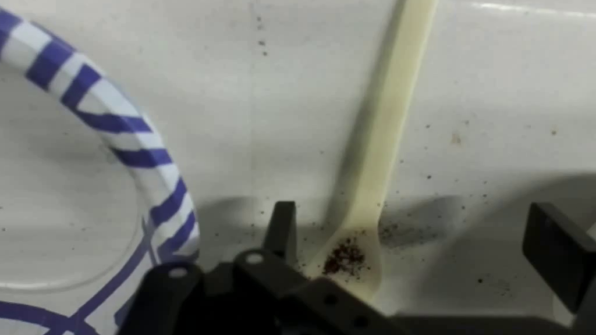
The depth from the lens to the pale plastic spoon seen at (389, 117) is 156 mm.
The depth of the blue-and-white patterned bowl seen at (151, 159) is 119 mm.
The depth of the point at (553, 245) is 134 mm.
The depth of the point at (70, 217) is 169 mm.
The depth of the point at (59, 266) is 178 mm.
